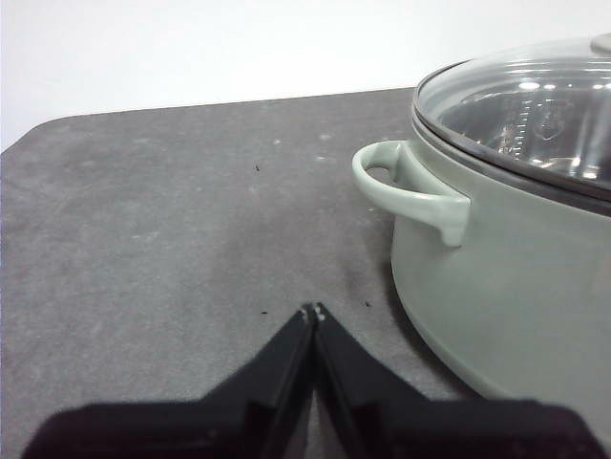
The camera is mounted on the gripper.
Let me know how far beyond the spot at (515, 276) the spot at (520, 118) sits along the viewing direction.
[a] 10.3 inches
[b] 4.9 inches
[c] 21.9 inches
Answer:
[b]
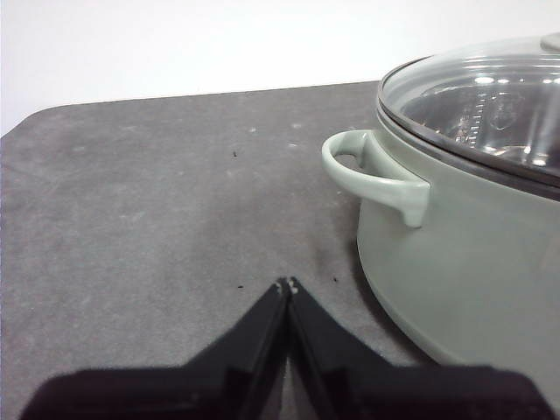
Let me know how far beyond the spot at (543, 363) the spot at (242, 114) sits along the viewing direction.
[a] 17.8 inches
[b] 85.8 inches
[c] 39.1 inches
Answer:
[a]
